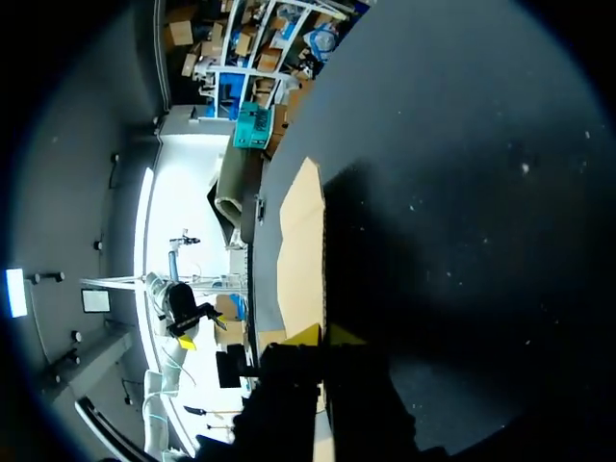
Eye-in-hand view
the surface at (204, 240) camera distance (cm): 276
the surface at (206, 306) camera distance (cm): 41
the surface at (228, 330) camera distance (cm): 165
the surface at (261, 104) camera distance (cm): 240
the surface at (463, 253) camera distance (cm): 8
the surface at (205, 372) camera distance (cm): 237
